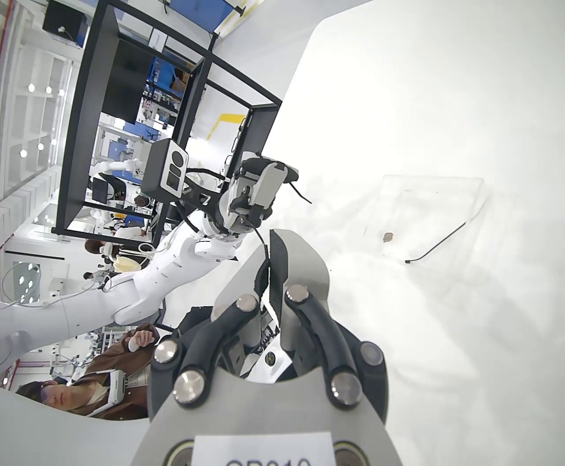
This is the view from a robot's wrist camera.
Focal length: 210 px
What depth does the camera see the point at (484, 326) at? approximately 18.2 cm
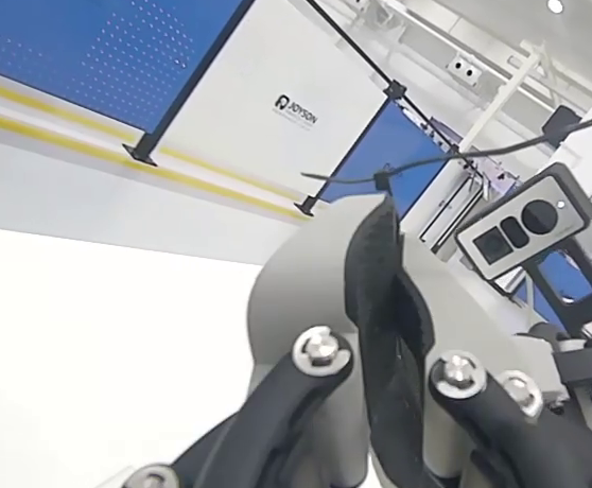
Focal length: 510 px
What depth does the camera see the point at (280, 51) at? approximately 272.7 cm
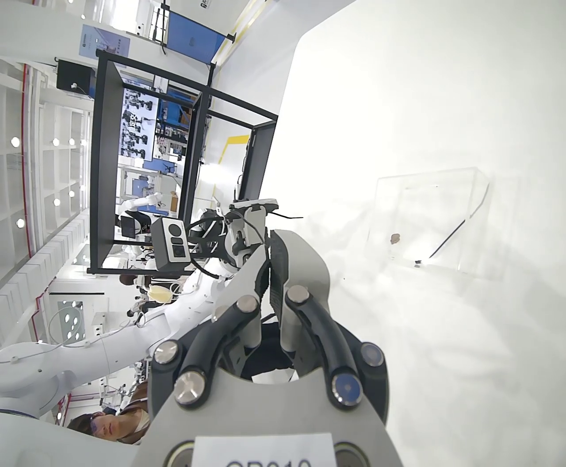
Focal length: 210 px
What depth does the camera see the point at (316, 323) at? approximately 7.4 cm
